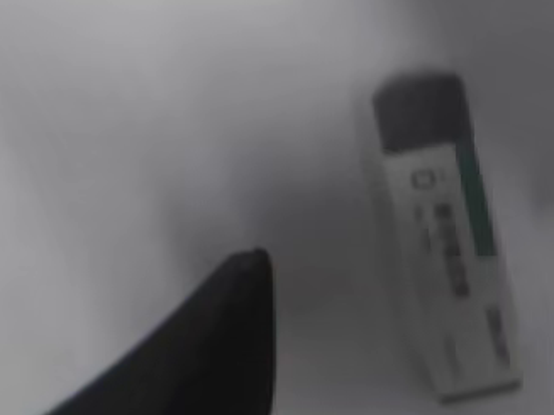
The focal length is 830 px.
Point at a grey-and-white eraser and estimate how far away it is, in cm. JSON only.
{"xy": [459, 305], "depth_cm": 14.4}
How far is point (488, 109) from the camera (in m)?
0.144
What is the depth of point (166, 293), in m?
0.150
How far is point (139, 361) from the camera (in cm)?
8.8
